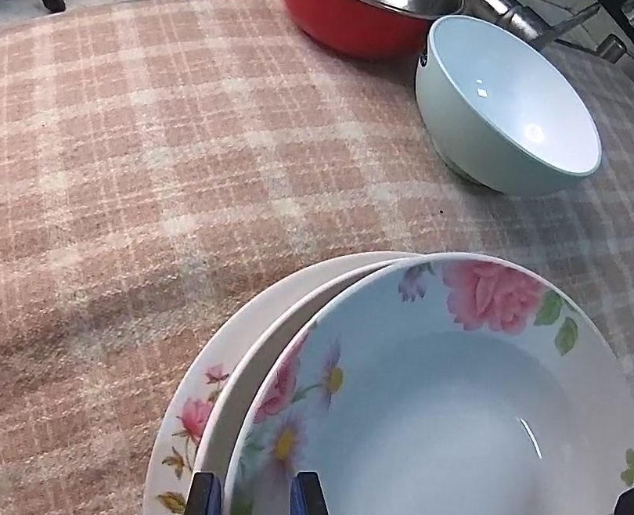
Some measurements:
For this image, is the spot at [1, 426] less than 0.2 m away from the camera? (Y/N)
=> Y.
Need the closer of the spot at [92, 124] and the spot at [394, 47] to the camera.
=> The spot at [92, 124].
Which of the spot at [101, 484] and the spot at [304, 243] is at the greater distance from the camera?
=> The spot at [304, 243].
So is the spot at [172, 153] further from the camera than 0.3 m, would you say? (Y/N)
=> N.
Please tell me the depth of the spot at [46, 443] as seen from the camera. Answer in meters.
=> 0.141 m.
